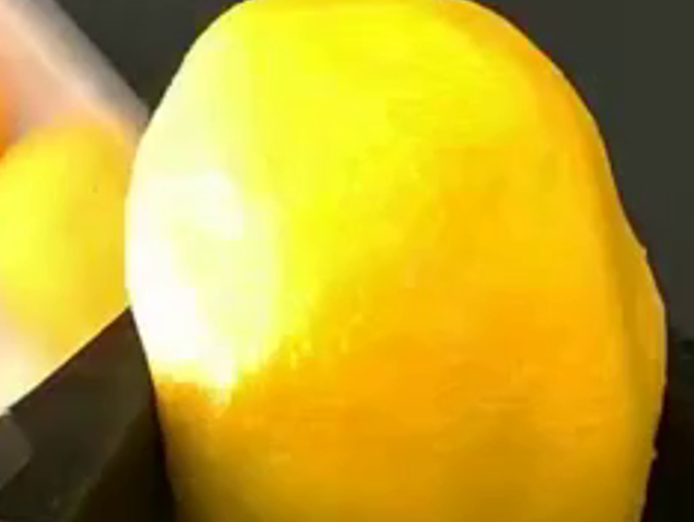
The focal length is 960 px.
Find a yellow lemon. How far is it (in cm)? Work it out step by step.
Location: (48, 203)
Endpoints: (43, 347), (52, 128)
Size in pixels = √((52 - 43)² + (347 - 128)²) = 219 px
True size ≈ 5.2 cm
Depth = focal length · true size / size in pixels = 960 · 5.2 / 219 = 22.8 cm
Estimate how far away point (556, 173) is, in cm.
7.2
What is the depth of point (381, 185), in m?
0.070
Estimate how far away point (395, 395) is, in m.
0.068
